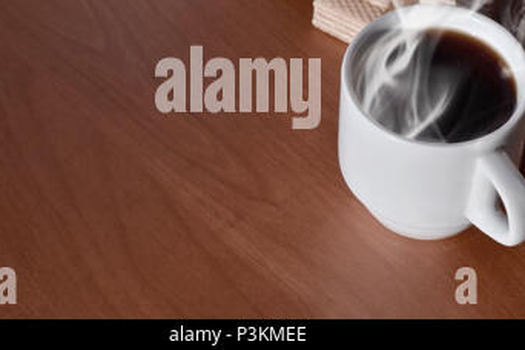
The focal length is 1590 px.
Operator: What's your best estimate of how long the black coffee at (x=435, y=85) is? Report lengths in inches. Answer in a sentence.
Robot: The true length of the black coffee at (x=435, y=85), not its pixel size, is 2.7 in.
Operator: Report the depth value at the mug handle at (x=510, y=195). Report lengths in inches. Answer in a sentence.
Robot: Relative to the camera, the mug handle at (x=510, y=195) sits at a depth of 25.1 in.
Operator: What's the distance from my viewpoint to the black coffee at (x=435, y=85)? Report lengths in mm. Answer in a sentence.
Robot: The black coffee at (x=435, y=85) has a depth from the camera of 689 mm.
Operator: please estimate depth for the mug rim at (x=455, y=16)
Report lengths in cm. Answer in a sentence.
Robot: The mug rim at (x=455, y=16) has a depth from the camera of 69.7 cm.
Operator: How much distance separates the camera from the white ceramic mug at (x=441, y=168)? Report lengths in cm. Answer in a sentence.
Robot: The white ceramic mug at (x=441, y=168) lies at roughly 65.3 cm from the camera.
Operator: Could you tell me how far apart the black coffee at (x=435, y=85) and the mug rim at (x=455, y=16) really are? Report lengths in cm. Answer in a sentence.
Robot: The actual distance between the black coffee at (x=435, y=85) and the mug rim at (x=455, y=16) is close to 3.3 cm.
